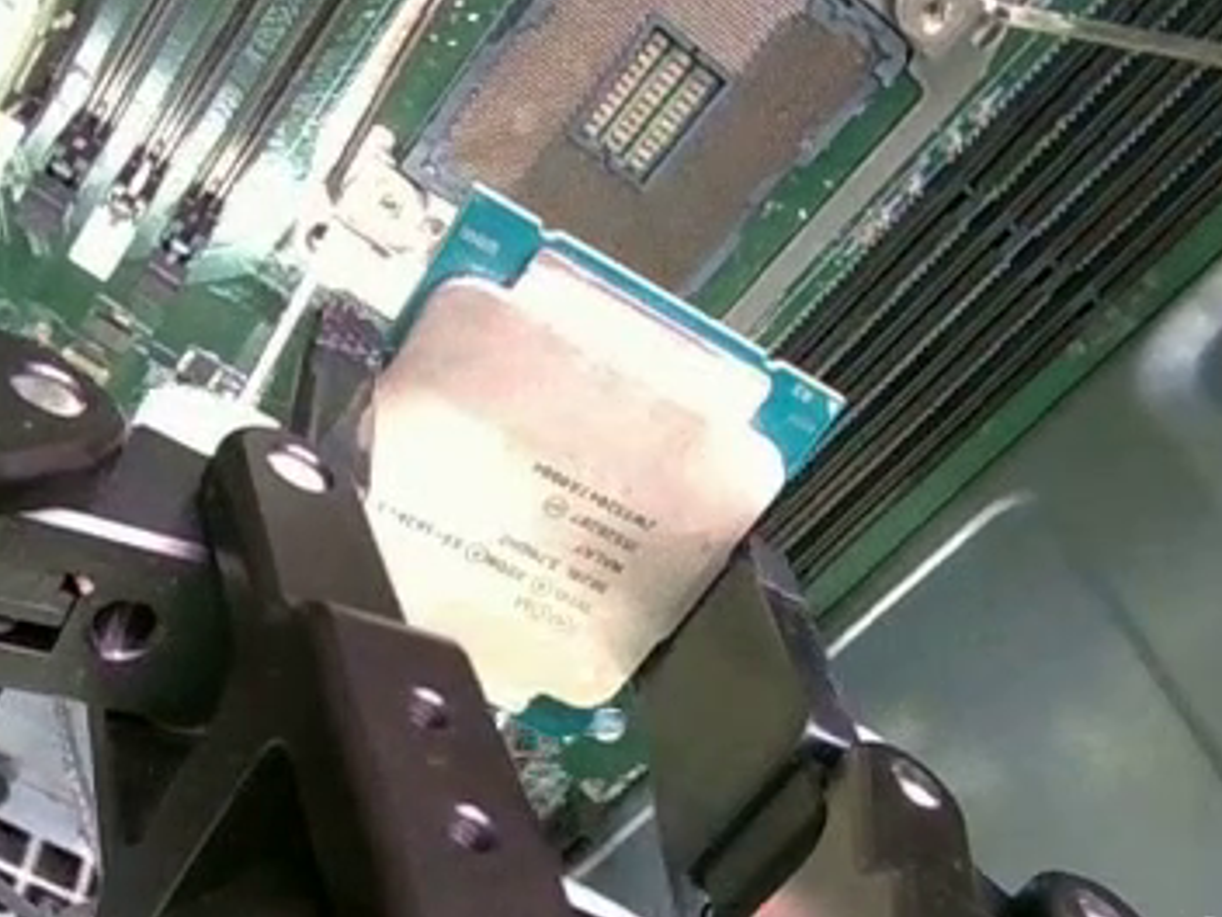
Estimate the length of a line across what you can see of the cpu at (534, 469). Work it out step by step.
Physical span ≈ 4.3 cm
Edge pixels: (377, 377), (712, 574)
Span in the image = √((712 − 377)² + (574 − 377)²) = 389 px
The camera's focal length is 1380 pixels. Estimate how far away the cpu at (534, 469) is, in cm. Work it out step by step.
Depth = focal length × physical span ÷ span in the image = 1380 × 4.3 ÷ 389 = 15.3 cm
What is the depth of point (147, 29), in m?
0.200
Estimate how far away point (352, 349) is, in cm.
13.9
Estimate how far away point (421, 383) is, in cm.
13.7
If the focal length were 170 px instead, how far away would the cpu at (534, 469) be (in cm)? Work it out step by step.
Depth = focal length × physical span ÷ span in the image = 170 × 4.3 ÷ 389 = 1.9 cm
